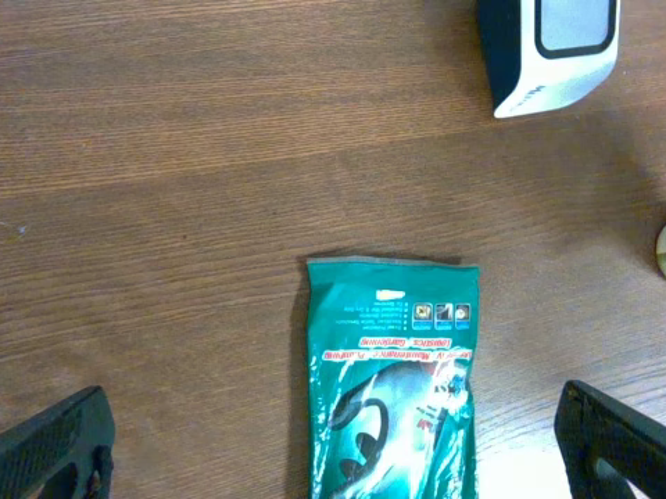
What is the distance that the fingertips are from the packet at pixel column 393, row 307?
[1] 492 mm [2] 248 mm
2
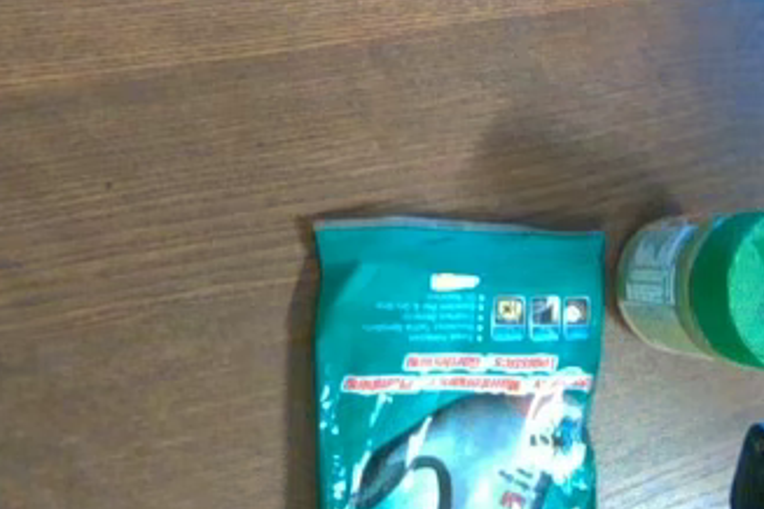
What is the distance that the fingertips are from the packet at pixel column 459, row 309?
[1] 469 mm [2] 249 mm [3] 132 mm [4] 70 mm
2
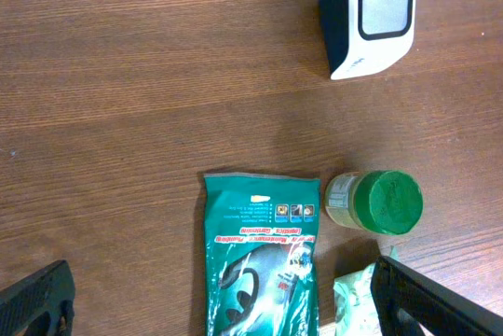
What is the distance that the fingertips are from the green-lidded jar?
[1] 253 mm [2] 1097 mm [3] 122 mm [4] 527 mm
1
